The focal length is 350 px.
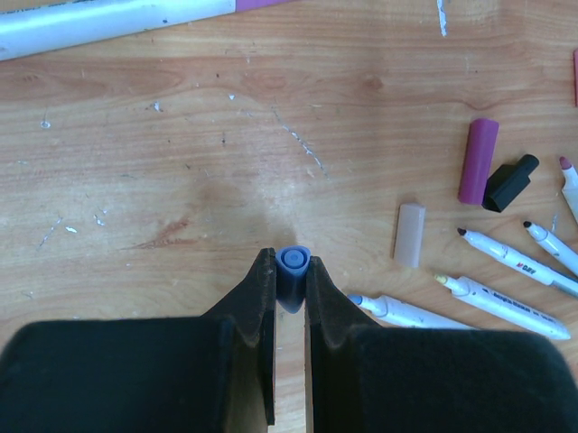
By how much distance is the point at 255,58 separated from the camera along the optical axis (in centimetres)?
14.3

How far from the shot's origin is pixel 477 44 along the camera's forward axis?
0.168 metres

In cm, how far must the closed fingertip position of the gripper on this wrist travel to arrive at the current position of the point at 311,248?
2.1

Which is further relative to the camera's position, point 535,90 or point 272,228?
point 535,90

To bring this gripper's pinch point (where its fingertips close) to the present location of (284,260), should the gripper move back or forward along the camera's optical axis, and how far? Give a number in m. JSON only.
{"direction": "back", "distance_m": 0.025}

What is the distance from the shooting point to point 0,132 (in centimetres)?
12.5

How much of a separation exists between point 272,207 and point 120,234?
6.4 centimetres

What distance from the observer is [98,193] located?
13.8cm

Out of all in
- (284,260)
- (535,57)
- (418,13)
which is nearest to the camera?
(284,260)

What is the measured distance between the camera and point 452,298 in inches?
7.81

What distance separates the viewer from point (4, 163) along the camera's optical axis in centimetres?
12.7

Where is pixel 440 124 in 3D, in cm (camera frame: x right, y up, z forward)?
(7.1, 4.7, 17.2)

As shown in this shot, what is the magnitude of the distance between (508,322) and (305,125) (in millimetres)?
175

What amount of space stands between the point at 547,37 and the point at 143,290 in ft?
0.759

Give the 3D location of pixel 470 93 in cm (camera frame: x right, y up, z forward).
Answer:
(8.7, 6.3, 17.3)

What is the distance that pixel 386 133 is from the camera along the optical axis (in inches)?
6.51

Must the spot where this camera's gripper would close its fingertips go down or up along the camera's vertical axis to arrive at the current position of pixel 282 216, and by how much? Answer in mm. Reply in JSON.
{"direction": "up", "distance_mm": 20}

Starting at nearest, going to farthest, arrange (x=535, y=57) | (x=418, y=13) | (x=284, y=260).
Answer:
(x=284, y=260)
(x=418, y=13)
(x=535, y=57)

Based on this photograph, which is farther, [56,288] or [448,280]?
[448,280]

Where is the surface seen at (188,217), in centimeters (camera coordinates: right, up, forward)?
(-4.5, 0.1, 15.0)

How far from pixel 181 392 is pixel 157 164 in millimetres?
122

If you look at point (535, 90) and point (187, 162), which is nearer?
point (187, 162)

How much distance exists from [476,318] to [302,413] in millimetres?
114

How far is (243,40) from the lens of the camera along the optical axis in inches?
5.50

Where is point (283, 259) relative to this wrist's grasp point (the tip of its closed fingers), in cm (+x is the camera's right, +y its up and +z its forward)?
(-0.3, 0.4, -2.3)

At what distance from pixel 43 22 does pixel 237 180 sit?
0.274 ft

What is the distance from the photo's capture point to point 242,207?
0.155m
